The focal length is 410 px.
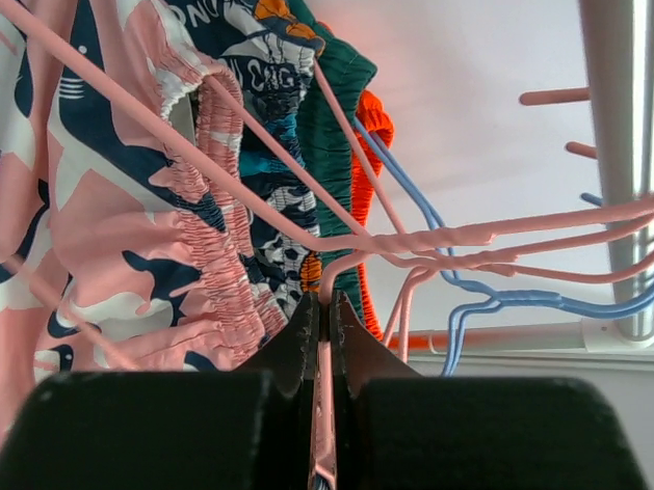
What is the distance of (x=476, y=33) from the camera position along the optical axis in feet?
0.983

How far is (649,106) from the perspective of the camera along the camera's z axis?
10.3cm

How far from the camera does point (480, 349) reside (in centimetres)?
35.4

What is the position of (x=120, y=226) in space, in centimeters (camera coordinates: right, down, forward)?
(-11.7, -1.0, 22.8)

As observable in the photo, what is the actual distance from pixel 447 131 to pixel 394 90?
0.240 feet

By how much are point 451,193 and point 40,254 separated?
1.378 feet

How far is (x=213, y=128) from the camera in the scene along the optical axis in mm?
220

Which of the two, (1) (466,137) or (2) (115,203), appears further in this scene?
(1) (466,137)

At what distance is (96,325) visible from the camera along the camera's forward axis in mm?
247

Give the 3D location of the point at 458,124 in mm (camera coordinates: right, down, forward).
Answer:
(125, -116, 388)

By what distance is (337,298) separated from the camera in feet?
0.427

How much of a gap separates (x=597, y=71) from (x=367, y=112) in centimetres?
17.9

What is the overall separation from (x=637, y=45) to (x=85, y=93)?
0.236 meters

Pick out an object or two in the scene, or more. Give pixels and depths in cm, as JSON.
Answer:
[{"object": "navy shorts", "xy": [254, 69], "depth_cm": 23.2}]

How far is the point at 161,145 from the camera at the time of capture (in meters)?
0.213

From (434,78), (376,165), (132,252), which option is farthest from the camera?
(434,78)

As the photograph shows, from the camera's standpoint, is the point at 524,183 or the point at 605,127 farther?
the point at 524,183

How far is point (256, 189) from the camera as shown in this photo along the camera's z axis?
0.808ft
